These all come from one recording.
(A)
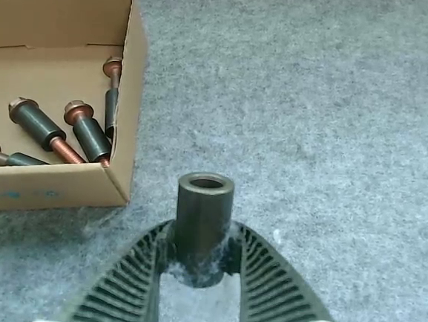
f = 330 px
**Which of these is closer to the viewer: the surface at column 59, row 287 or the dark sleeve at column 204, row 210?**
the dark sleeve at column 204, row 210

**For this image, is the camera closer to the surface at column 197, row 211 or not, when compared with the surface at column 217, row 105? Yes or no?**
yes

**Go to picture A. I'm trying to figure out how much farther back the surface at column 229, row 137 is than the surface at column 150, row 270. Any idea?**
144 mm

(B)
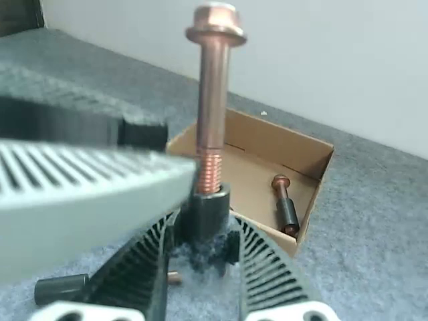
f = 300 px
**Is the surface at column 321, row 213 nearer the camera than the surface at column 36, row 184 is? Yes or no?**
no

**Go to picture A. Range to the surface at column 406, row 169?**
227 mm

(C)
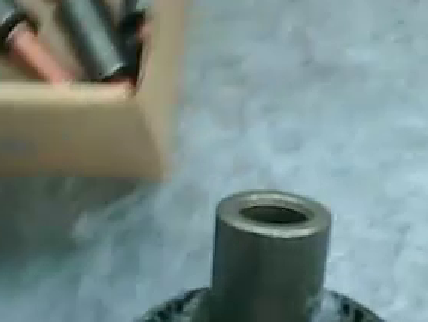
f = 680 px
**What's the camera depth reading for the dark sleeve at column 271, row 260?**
105 mm

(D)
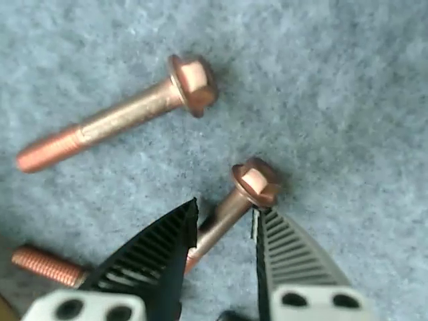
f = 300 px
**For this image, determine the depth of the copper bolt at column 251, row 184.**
108 mm

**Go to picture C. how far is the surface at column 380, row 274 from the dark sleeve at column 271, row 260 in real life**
104 mm

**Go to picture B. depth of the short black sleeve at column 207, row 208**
104 mm

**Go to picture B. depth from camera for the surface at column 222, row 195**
105 mm

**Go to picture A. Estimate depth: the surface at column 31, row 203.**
211 mm

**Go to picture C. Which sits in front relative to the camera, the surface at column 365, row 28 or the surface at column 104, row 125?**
the surface at column 104, row 125

